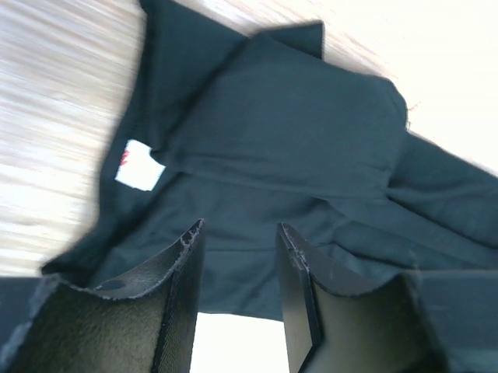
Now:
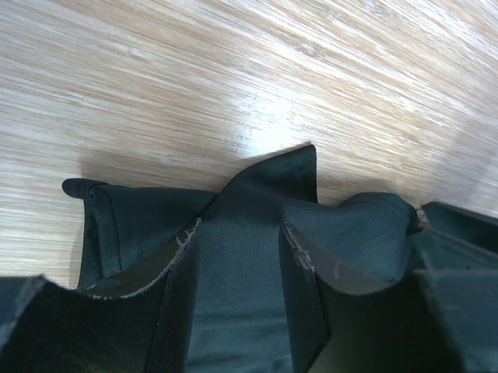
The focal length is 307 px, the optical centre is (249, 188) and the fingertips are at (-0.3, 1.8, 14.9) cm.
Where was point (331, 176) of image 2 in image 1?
[337, 56]
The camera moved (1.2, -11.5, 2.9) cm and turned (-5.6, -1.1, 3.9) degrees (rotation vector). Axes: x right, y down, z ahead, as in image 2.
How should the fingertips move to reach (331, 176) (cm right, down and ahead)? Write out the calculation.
Match in image 1: (337, 56)
Lens distortion: small
Corrected for the turn = (337, 56) rotated by (5.6, 1.1, -3.9) degrees = (337, 12)
Disparity in y = 12 − 176 = -164 px
Pixels from centre = 12 − 188 = -176 px
Depth = (focal length × move down − pixels from centre × move ahead) / disparity = (307 × (-11.5) − (-176) × 2.9) / (-164) = (-3530.5 − (-510.4)) / (-164) = -3020.1 / (-164) = 18.4 cm
Right of the camera = (x − centre x) × depth / focal length = (331 − 249) × 18.4 / 307 = 4.9 cm
Down from the camera = (y − centre y) × depth / focal length = (176 − 188) × 18.4 / 307 = -0.7 cm
From the fingertips = (right, down, depth) − fingertips = (4.9, -0.7, 18.4) − (-0.3, 1.8, 14.9) = (5.2, -2.5, 3.5) cm
Between the fingers? no
